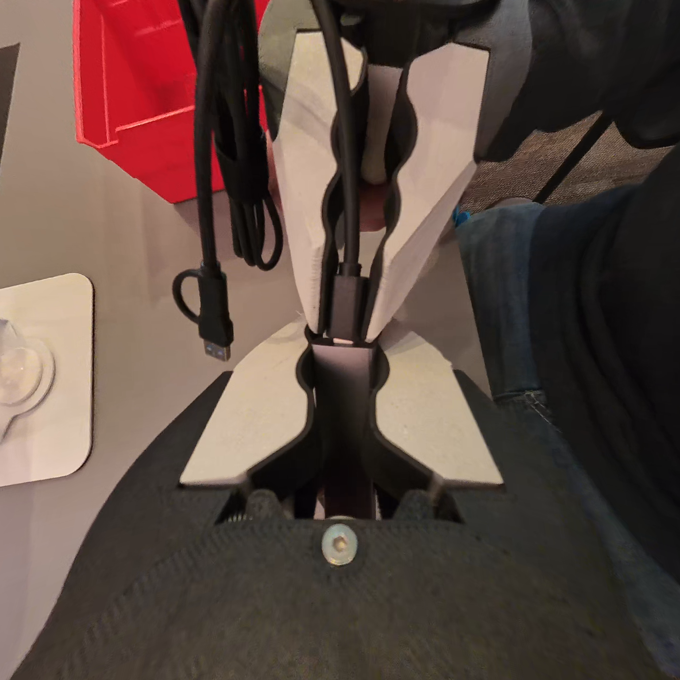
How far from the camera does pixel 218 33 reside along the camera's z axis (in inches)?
2.99

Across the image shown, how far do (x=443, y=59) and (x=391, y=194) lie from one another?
1.96 inches

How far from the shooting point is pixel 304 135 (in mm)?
94

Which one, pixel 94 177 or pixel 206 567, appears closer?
pixel 206 567

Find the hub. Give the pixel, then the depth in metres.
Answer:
(340,391), 0.099 metres

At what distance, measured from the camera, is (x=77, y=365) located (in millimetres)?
327

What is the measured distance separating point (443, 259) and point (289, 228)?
241 millimetres

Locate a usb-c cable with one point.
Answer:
(342, 142)

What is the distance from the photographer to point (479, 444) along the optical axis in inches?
2.72

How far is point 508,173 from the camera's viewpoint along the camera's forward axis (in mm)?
1051

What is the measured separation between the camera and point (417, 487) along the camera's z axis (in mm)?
64

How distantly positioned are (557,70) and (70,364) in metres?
0.502

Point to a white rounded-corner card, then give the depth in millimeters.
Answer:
[73,369], 327 millimeters

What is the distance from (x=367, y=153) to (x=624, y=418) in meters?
0.277

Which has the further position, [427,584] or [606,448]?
[606,448]

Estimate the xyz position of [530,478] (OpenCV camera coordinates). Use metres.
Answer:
(0.041, 0.029, 0.062)

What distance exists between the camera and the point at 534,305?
30.1 cm

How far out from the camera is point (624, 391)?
22.9cm

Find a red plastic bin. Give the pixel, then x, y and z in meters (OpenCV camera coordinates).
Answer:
[143,85], at (-0.239, -0.311, 0.362)

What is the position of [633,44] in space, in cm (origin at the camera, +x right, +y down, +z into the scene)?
(19.1, -19.1, 18.9)

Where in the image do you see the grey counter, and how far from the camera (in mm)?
(136,236), 354 mm

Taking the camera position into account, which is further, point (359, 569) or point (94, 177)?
point (94, 177)
